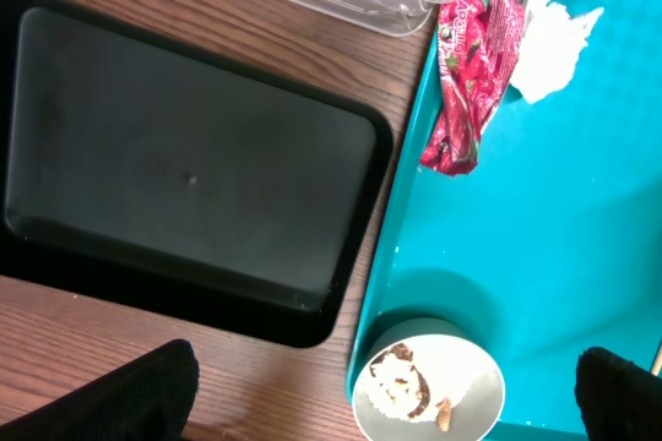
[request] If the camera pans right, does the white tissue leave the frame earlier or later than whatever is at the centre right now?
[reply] later
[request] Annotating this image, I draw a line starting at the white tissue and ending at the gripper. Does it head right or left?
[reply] left
